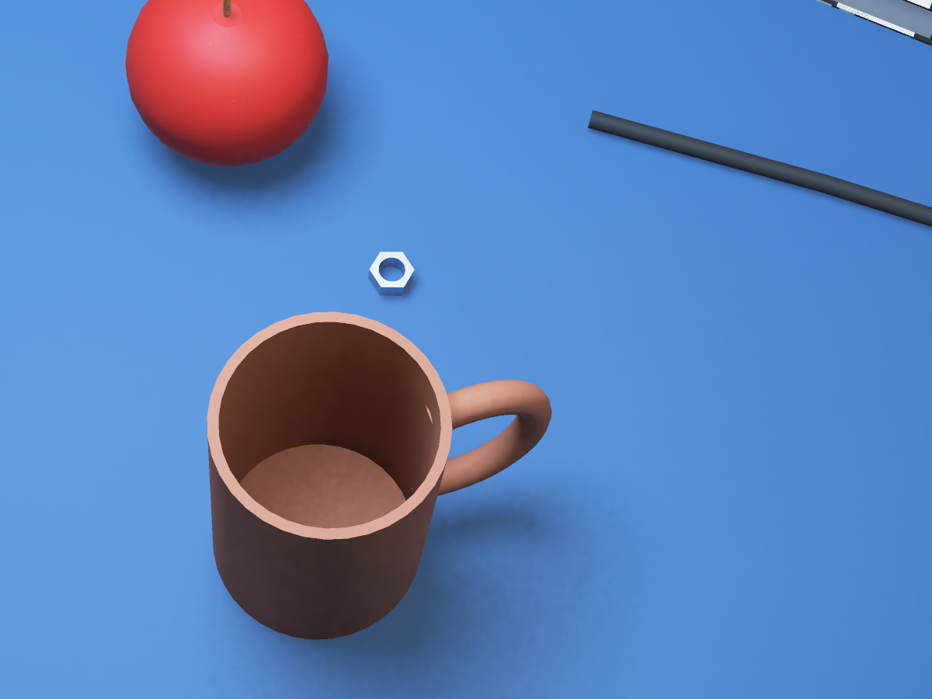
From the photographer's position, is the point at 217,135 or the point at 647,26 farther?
the point at 647,26

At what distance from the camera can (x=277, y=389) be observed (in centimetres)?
56.2

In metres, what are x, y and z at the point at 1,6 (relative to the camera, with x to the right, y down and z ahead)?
(-0.160, -0.118, 0.670)

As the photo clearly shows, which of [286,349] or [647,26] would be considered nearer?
[286,349]

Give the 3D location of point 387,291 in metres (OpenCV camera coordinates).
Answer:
(-0.026, -0.019, 0.637)

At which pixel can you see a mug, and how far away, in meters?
[342,463], 0.611 meters

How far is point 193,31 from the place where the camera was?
23.82 inches

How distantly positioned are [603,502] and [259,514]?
5.93 inches

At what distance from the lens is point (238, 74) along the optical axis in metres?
0.604

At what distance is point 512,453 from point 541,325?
73mm

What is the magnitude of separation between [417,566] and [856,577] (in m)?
0.141

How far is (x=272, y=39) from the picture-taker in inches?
23.95

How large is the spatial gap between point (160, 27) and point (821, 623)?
10.99 inches

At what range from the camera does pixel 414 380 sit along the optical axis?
1.761ft

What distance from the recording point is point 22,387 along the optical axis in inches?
24.18

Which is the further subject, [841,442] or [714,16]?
[714,16]

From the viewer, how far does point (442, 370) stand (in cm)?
63.2

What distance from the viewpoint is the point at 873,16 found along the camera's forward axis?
0.705 m
